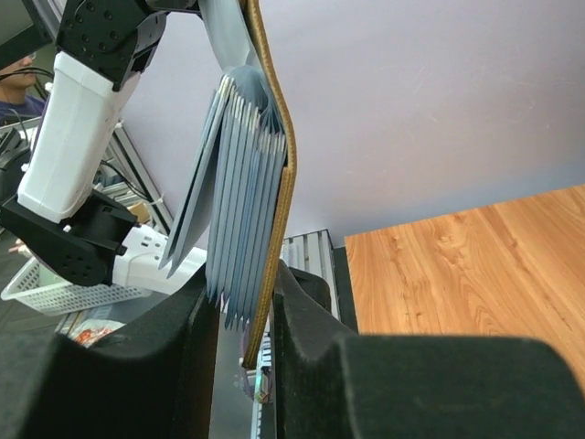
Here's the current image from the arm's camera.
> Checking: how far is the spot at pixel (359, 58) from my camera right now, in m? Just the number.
0.625
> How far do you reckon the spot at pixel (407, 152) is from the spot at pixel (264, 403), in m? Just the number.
0.472
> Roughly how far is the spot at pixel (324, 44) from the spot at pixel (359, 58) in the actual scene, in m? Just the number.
0.060
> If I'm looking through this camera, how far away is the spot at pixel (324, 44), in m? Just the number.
0.613
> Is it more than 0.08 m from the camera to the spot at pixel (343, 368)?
no
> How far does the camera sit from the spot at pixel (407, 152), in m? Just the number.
0.706
